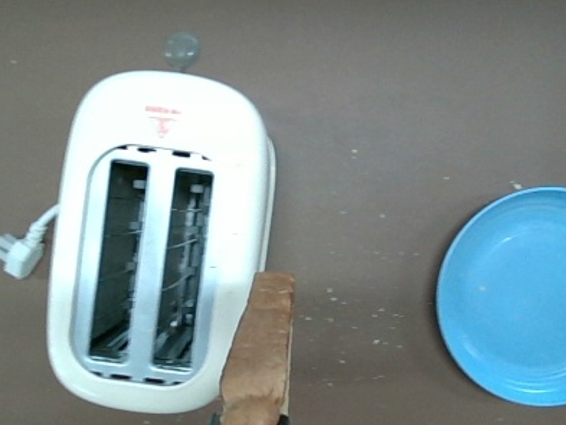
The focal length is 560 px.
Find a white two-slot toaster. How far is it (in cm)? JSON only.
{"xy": [164, 262], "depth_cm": 35.8}
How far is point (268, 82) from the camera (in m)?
0.509
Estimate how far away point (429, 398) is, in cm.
52.5
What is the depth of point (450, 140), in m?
0.515
